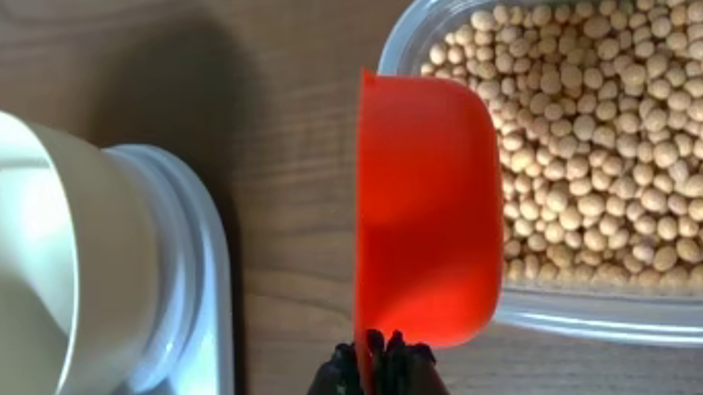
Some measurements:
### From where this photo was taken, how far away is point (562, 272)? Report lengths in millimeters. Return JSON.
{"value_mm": 219}

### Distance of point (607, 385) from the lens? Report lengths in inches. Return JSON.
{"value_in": 10.3}

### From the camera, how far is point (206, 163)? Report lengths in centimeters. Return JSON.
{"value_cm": 38.9}

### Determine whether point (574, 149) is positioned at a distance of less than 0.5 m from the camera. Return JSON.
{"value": true}

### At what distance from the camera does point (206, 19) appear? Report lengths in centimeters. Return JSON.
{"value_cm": 39.2}

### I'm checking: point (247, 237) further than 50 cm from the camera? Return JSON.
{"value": false}

